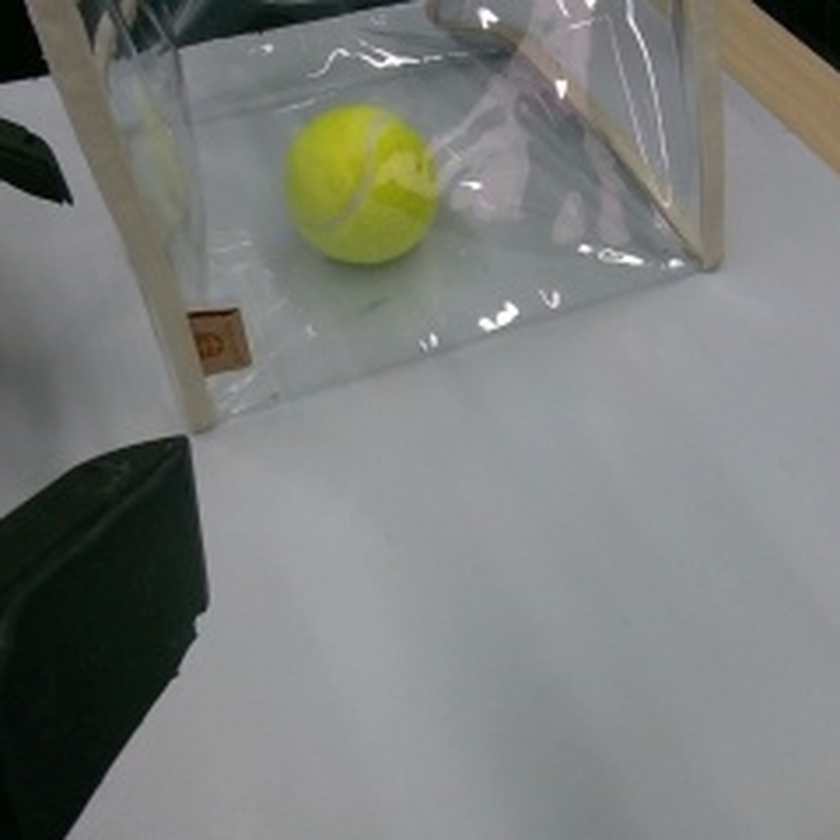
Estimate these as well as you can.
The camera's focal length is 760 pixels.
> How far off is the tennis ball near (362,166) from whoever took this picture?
305mm
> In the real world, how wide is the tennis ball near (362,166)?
60mm
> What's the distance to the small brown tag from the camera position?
265mm
